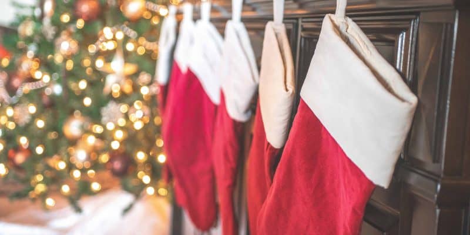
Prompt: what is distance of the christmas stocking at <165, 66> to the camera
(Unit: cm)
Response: 182.5 cm

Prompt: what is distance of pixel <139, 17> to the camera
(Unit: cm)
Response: 208.3 cm

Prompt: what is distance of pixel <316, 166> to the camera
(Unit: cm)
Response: 115.0 cm

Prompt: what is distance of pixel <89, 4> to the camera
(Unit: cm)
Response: 208.0 cm

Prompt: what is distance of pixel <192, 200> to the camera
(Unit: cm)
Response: 166.0 cm

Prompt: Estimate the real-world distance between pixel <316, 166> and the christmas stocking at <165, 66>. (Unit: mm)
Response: 767 mm

